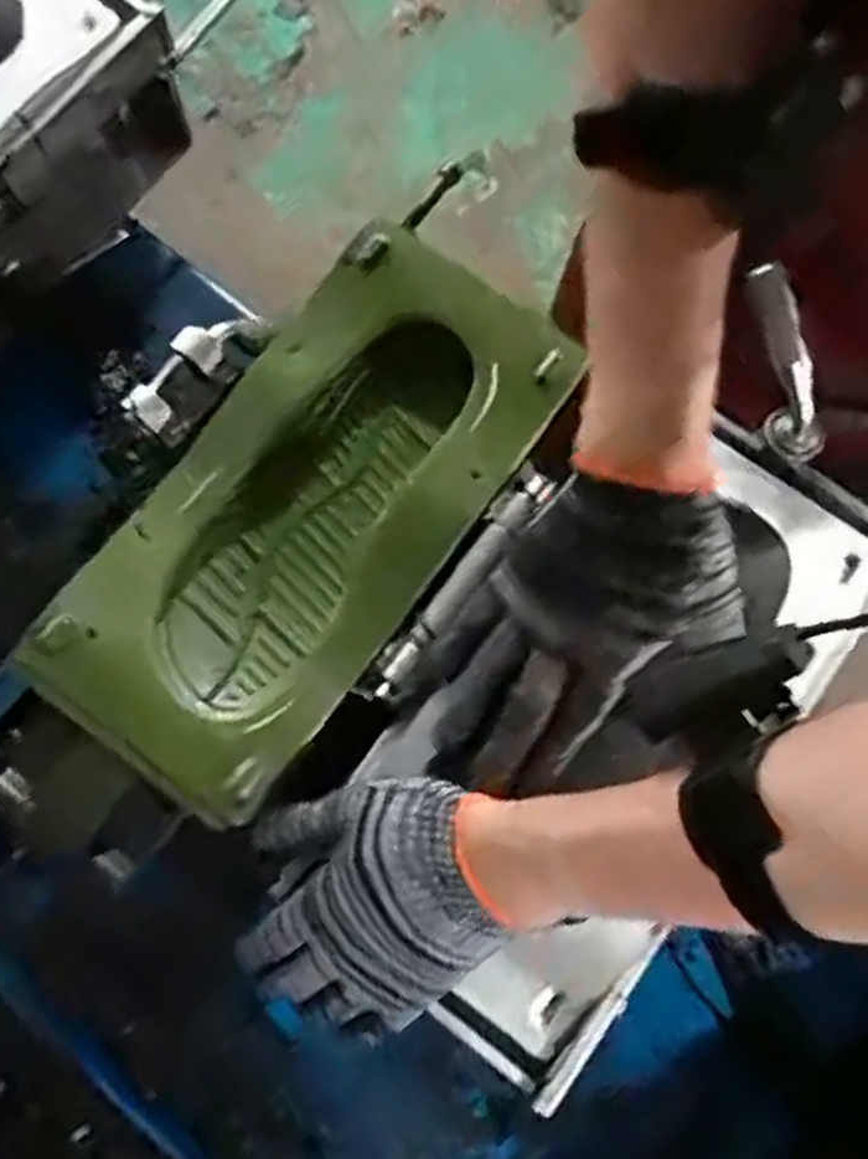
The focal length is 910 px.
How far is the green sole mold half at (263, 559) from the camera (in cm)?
54.7
